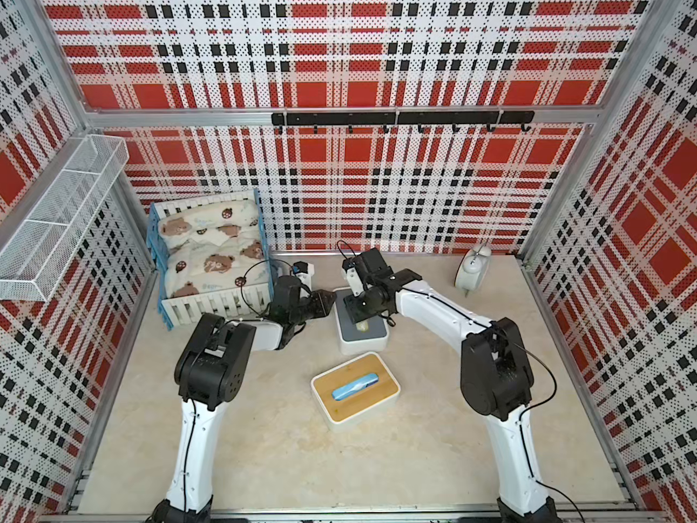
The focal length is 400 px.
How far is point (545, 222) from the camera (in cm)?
113.9
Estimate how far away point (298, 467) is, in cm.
84.9
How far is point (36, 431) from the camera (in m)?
0.777
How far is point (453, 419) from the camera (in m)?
0.911
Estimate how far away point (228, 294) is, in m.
1.029
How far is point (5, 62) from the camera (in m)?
0.711
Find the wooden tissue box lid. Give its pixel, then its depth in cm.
(344, 390), 89.8 cm
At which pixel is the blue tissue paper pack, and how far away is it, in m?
(344, 391), 0.898 m
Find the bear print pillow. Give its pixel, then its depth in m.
(218, 246), 1.145 m
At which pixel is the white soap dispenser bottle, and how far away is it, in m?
(473, 268), 1.052 m
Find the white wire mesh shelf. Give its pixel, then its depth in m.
(30, 270), 0.695 m
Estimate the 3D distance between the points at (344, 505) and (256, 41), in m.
0.957
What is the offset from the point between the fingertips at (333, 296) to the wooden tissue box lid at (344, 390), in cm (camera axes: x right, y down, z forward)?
1.9, 21.2, -16.3
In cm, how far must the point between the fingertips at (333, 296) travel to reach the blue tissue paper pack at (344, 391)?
26.9
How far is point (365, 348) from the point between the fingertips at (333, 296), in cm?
16.4
